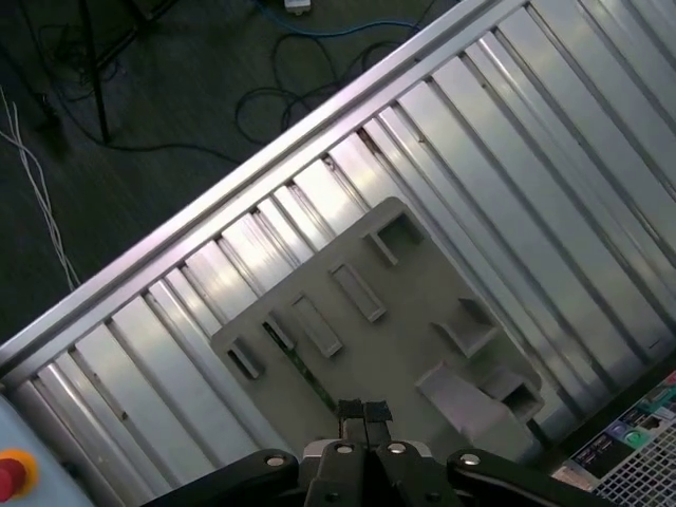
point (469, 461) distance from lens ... 0.113 m.
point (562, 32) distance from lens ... 0.387 m.
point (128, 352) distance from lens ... 0.366 m.
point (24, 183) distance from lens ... 1.194 m.
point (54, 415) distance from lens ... 0.359 m.
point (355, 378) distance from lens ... 0.361 m.
